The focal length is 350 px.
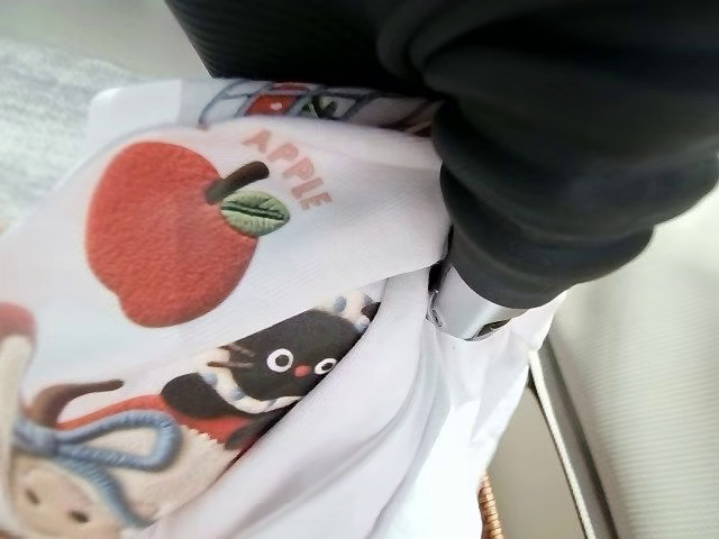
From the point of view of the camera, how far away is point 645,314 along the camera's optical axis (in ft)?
0.97

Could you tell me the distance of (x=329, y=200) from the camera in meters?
0.07

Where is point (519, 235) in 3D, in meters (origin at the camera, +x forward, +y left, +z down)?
(0.062, -0.027, -0.010)

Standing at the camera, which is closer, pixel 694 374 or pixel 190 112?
pixel 190 112

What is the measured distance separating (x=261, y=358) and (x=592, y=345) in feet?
1.13

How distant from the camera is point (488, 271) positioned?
0.229 ft

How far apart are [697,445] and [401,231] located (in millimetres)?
301

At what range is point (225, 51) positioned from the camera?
0.230ft

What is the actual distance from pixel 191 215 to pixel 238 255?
0.036ft

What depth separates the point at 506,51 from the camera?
4.7 cm

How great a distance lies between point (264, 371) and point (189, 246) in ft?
0.09

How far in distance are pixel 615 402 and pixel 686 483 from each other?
0.226 feet

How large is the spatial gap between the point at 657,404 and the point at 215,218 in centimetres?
33.5

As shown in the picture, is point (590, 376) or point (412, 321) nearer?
point (412, 321)

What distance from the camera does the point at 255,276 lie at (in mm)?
65

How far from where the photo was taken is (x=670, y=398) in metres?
0.26

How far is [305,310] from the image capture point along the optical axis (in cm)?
6.7

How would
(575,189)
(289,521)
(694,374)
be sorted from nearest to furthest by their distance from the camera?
1. (575,189)
2. (289,521)
3. (694,374)

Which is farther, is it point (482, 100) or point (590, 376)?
point (590, 376)

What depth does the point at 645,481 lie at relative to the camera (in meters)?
0.25

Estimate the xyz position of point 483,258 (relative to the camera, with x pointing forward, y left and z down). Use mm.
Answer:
(68, -23, -6)

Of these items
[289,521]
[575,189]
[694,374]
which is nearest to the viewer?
[575,189]

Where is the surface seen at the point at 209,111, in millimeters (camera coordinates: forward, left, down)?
(69, 31, -35)
